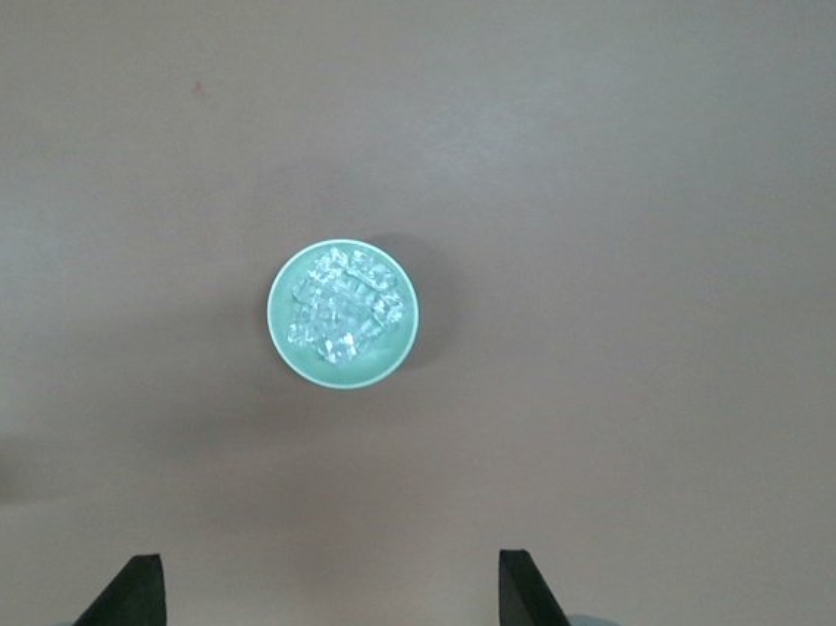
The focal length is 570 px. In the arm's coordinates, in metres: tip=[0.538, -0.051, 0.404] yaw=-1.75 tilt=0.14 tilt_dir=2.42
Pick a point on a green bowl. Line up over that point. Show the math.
Green bowl: at (387, 353)
Spot straight below the gripper: (383, 325)
Error right in the image ~ 0.004 m
Error up in the image ~ -0.025 m
Image right, in the arm's axes = (cos(yaw), sin(yaw)) = (cos(-1.75), sin(-1.75)) = (-0.178, -0.984)
Image up, in the arm's axes = (-sin(yaw), cos(yaw)) = (0.984, -0.178)
Move = error right * image right + error up * image up = 0.004 * (-0.178, -0.984) + (-0.025) * (0.984, -0.178) = (-0.025, 0.001) m
New position = tip + move = (0.538, -0.051) + (-0.025, 0.001) = (0.513, -0.050) m
Length of the move = sqrt((-0.025)**2 + 0.001**2) = 0.025 m
Lined up before the move (within 0.02 m)? 0.025 >= 0.02, so no
